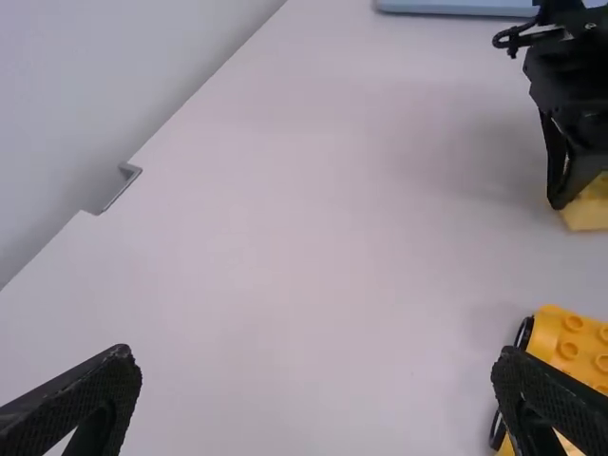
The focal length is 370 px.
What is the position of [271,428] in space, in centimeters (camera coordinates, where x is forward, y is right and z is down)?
(22.0, -2.4, 11.8)

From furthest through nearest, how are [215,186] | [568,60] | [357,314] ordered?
[215,186]
[357,314]
[568,60]

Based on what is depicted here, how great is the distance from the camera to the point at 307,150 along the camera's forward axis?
35.2 centimetres

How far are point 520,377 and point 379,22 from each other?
1.581 ft

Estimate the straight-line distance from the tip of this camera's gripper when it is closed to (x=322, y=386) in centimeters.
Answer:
14.7

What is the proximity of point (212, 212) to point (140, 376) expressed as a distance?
24.4 centimetres

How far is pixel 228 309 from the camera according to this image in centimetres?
27.2

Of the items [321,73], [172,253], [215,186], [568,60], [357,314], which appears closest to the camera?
[568,60]

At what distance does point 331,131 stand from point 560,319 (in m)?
0.246

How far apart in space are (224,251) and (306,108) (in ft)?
0.595

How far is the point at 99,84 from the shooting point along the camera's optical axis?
1.226 feet

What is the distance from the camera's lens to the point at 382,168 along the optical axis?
32.1 cm

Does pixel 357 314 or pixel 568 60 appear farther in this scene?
pixel 357 314

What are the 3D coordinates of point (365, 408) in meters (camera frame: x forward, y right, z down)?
(0.217, 0.031, 0.104)

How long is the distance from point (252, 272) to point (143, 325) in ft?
0.295

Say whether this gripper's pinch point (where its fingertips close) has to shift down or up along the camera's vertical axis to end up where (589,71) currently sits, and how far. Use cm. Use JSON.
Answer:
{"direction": "up", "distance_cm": 11.7}

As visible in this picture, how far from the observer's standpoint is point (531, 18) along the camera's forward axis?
1.325 feet

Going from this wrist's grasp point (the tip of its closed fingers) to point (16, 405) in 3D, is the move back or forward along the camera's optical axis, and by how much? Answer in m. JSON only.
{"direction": "back", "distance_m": 0.032}

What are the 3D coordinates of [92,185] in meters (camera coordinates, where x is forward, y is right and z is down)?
(0.396, -0.236, -0.049)

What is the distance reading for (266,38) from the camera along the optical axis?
494 millimetres

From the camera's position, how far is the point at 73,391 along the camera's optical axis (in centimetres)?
7.0

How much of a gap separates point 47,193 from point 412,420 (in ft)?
1.246

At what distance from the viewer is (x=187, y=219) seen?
0.331m

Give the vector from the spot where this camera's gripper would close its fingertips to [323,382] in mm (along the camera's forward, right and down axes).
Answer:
(135, 6, 59)

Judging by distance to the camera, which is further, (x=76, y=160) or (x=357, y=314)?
(x=76, y=160)

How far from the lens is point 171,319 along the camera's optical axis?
10.86 inches

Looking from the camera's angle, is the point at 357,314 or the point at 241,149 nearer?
the point at 357,314
